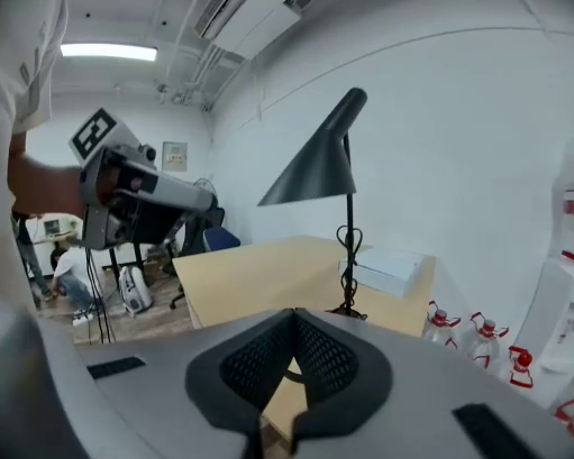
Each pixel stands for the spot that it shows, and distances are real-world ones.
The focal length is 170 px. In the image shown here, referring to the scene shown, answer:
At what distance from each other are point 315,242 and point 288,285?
0.616 meters

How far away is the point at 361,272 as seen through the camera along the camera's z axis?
21.04 inches

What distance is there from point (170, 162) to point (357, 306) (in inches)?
135.06

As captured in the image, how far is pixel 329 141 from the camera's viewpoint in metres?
0.241

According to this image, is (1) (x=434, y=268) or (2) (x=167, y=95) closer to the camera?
(1) (x=434, y=268)

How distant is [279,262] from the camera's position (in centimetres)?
77.8

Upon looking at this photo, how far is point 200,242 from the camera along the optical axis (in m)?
1.689

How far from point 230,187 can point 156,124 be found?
189.8 cm

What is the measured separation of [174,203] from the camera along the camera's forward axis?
14.3 cm

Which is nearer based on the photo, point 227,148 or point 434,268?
point 434,268

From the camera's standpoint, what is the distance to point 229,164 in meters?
2.379

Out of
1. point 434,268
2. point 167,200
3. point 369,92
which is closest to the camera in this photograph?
point 167,200

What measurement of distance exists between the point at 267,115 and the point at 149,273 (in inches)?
110.66

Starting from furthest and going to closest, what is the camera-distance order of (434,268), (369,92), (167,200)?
(369,92) > (434,268) > (167,200)

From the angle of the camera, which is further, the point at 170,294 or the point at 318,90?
the point at 170,294

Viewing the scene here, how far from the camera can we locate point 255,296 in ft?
1.585

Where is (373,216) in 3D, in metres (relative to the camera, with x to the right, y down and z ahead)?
(0.549, -0.086, 1.001)

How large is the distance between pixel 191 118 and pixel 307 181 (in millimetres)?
3638

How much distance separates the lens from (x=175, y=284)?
2.019m

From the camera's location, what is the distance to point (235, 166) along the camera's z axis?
2247 millimetres

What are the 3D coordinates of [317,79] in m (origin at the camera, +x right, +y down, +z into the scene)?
(0.239, -1.282, 1.150)

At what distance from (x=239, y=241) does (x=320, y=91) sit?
1541 millimetres

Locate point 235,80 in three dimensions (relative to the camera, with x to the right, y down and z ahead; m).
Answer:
(-0.852, -2.356, 2.137)
